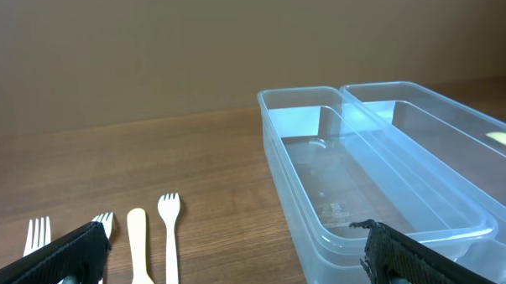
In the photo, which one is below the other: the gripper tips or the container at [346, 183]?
the gripper tips
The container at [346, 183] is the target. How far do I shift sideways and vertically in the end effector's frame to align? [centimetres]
15.5 centimetres right; 15.4 centimetres down
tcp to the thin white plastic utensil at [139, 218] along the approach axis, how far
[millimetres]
190 millimetres
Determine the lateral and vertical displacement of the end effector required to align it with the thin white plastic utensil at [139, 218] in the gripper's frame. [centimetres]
12.2 centimetres left; 16.6 centimetres down
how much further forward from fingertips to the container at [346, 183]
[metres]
0.249 metres
